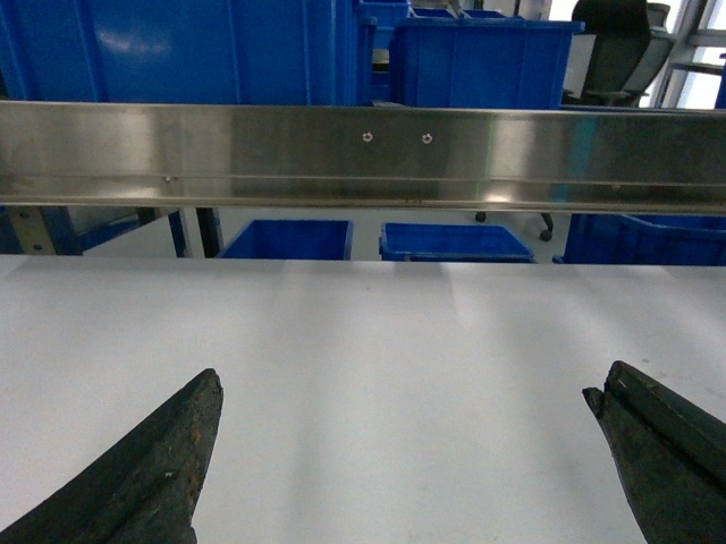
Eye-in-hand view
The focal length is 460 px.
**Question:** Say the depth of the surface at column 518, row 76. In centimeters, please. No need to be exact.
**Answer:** The camera is 90 centimeters from the surface at column 518, row 76.

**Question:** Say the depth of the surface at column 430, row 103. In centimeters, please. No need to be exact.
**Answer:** The camera is 92 centimeters from the surface at column 430, row 103.

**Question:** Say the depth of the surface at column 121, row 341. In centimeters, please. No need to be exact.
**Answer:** The camera is 42 centimeters from the surface at column 121, row 341.

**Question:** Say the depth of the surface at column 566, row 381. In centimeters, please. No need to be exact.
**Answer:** The camera is 39 centimeters from the surface at column 566, row 381.

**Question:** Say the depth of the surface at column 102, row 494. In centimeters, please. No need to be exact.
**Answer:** The camera is 6 centimeters from the surface at column 102, row 494.

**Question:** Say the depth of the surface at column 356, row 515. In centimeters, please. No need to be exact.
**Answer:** The camera is 28 centimeters from the surface at column 356, row 515.

